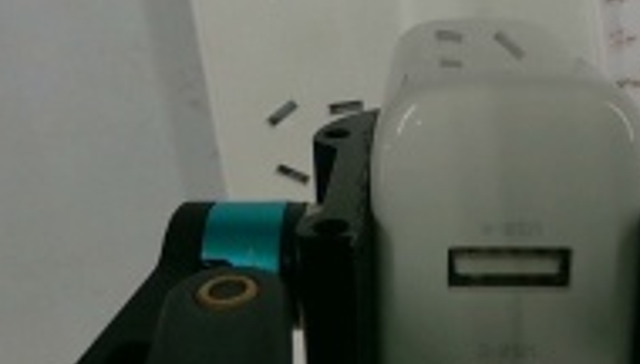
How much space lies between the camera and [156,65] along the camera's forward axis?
0.198 m

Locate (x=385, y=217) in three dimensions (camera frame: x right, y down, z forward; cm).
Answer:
(0.8, 0.4, 8.2)

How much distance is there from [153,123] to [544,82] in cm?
14.3

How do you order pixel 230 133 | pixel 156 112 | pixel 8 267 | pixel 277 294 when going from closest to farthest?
pixel 277 294 < pixel 230 133 < pixel 156 112 < pixel 8 267

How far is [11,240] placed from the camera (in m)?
0.221

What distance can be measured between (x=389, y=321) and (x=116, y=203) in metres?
0.140

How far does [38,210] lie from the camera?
0.217 m

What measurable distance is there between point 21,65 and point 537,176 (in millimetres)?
169

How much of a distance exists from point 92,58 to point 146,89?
0.055 ft

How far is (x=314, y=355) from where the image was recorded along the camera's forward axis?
8.3 centimetres

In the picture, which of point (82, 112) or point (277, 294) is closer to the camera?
point (277, 294)

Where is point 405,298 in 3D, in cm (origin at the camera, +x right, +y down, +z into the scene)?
(1.0, 1.3, 8.5)

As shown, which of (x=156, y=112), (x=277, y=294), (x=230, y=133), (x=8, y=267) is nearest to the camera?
(x=277, y=294)

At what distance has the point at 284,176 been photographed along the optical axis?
0.166 m

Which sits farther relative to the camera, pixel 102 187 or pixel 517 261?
pixel 102 187

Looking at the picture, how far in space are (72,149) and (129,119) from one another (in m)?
0.019

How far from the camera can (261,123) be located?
165 millimetres

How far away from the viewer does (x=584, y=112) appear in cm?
7.5

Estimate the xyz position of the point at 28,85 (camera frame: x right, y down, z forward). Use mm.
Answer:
(-78, -27, 208)

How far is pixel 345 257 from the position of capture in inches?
3.06

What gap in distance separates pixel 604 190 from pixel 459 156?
0.054 feet

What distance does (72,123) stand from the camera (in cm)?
20.8

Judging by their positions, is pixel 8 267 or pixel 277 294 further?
pixel 8 267
